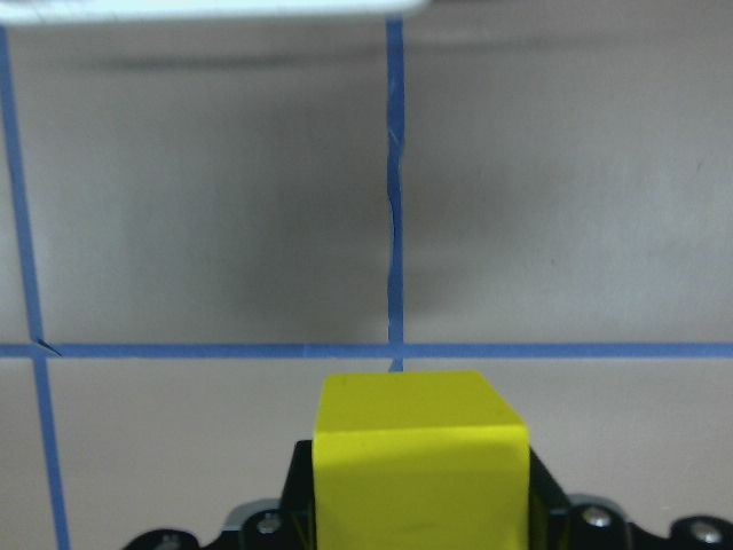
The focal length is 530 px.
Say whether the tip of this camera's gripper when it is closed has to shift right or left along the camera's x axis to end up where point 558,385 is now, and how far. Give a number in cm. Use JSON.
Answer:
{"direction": "right", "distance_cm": 10.5}

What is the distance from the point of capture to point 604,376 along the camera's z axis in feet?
1.079

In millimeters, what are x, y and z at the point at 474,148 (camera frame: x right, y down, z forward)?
(60, -73, 309)

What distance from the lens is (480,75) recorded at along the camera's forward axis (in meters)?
0.302

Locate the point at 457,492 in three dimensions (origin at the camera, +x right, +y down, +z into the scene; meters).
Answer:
(0.019, 0.049, 0.119)

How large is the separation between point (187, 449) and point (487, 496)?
277 mm

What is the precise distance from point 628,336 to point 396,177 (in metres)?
0.172

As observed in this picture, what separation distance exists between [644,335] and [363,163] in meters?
0.200

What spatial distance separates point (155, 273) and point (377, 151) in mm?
155

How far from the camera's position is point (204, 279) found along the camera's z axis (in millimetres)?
326

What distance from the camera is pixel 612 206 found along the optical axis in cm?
31.1

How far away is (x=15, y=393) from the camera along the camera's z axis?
1.131 ft

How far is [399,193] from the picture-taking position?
314 millimetres

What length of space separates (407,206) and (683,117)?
165 millimetres

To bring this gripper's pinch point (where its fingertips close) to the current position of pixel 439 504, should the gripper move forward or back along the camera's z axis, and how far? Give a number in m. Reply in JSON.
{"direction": "back", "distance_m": 0.042}

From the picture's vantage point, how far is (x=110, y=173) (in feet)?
1.043

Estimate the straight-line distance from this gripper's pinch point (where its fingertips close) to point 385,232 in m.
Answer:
0.178

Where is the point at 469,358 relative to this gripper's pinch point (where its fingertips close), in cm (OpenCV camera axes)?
(4.9, -0.6, 16.9)

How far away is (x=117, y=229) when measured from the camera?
1.061 ft

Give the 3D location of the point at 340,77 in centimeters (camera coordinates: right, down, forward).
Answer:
(-1.8, -11.3, 30.4)

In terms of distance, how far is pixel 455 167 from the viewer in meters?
0.311

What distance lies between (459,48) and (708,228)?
0.589 feet
